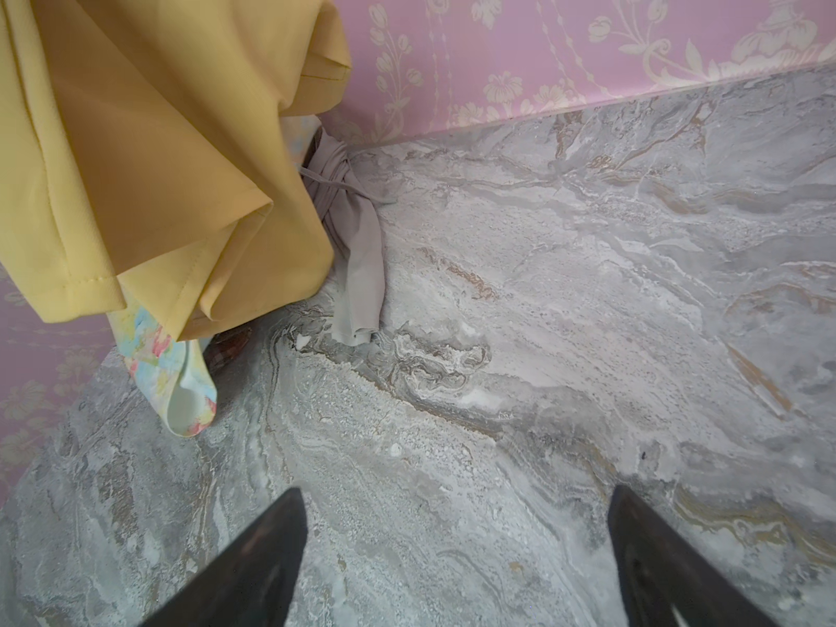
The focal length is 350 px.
fingertips to the mustard-yellow cloth at (163, 197), full move in tool frame pls
Answer in centimeters. -> 15.4 centimetres left, 5.1 centimetres up, 13.4 centimetres forward
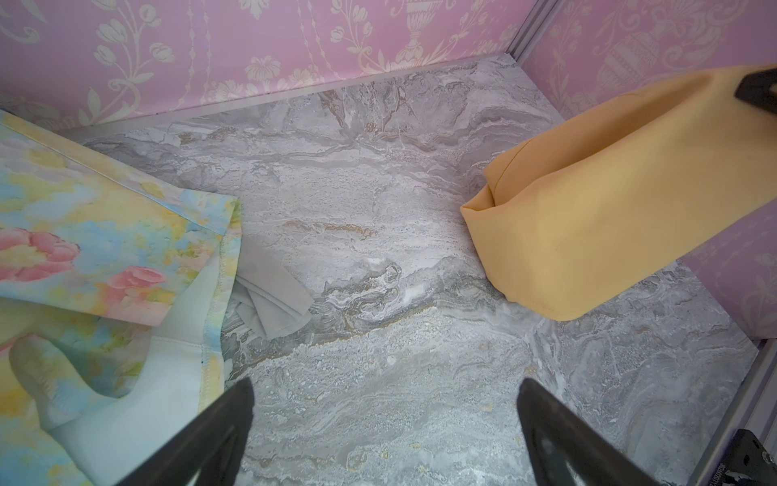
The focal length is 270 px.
fingertips to the mustard-yellow cloth at (616, 191), full move in tool frame pls
Answer in centimeters. -> 22.6 centimetres right, 0.8 centimetres up, 19.0 centimetres forward
